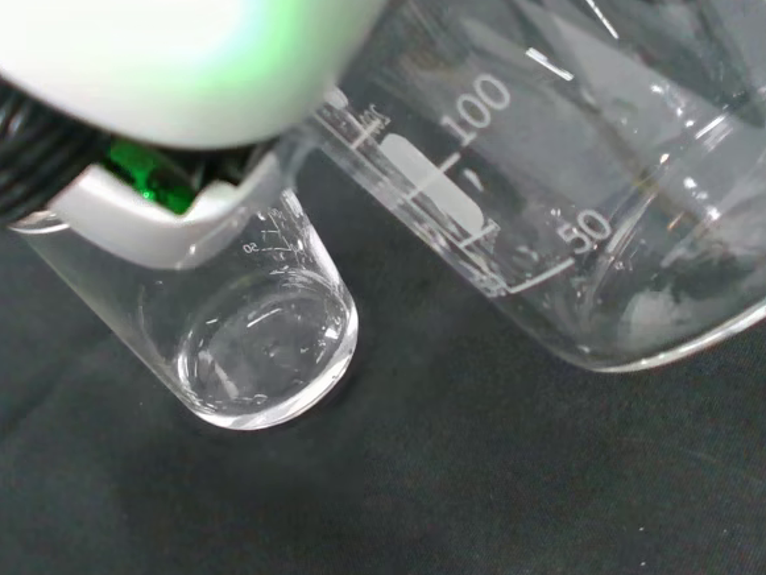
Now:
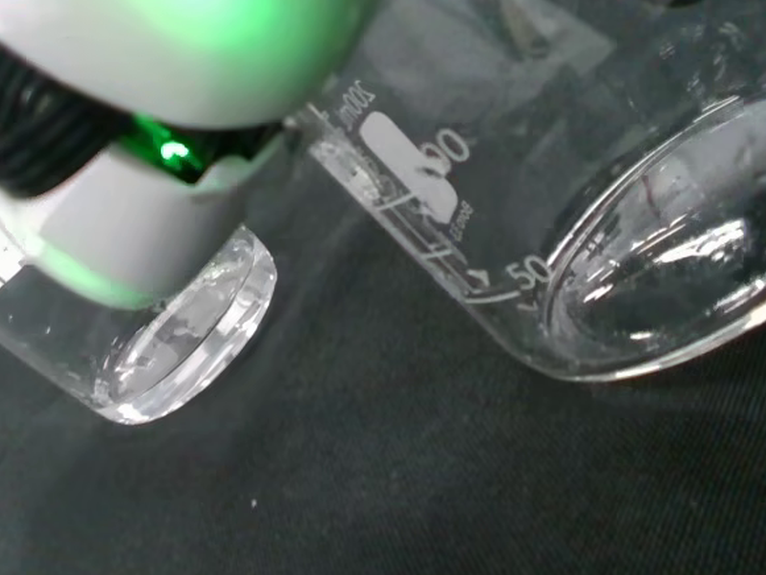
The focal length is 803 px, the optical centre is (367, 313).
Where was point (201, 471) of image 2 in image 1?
[303, 508]
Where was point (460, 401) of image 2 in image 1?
[547, 551]
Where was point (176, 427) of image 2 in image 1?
[265, 447]
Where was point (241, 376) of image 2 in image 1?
[331, 424]
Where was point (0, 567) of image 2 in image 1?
[85, 518]
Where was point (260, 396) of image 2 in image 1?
[355, 456]
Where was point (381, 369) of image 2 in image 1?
[474, 486]
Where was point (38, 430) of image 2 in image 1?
[88, 372]
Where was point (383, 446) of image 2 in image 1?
[481, 562]
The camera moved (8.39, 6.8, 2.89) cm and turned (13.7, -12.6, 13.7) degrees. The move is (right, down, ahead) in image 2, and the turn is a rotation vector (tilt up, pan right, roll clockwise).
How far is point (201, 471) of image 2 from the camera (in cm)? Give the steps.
Match in image 1: (303, 508)
Lens distortion: small
With the camera's turn undone = (303, 508) rotated by (-13.7, 12.6, -13.7) degrees = (560, 720)
Parallax in x = 560 - 201 = 359 px
Pixels from centre = 560 - 367 = 193 px
Depth = (focal length * move right - pixels from centre * move ahead) / parallax = (803 * 8.39 - 193 * 2.89) / 359 = (6737.17 - 557.77) / 359 = 6179.4 / 359 = 17.2 cm
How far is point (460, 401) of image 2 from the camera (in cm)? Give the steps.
Match in image 1: (547, 551)
Lens distortion: small
With the camera's turn undone = (547, 551) rotated by (-13.7, 12.6, -13.7) degrees = (866, 728)
Parallax in x = 866 - 460 = 406 px
Pixels from centre = 866 - 367 = 499 px
Depth = (focal length * move right - pixels from centre * move ahead) / parallax = (803 * 8.39 - 499 * 2.89) / 406 = (6737.17 - 1442.11) / 406 = 5295.06 / 406 = 13.0 cm
